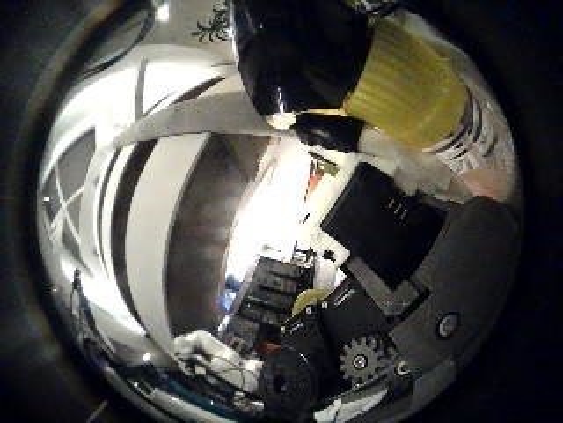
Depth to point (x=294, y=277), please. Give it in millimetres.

3543

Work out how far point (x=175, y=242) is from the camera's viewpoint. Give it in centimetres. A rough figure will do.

151

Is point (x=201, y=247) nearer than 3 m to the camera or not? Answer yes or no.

yes

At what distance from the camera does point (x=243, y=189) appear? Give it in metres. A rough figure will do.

2.99

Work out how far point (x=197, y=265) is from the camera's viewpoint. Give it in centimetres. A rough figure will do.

202

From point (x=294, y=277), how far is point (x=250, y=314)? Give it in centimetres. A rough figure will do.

156

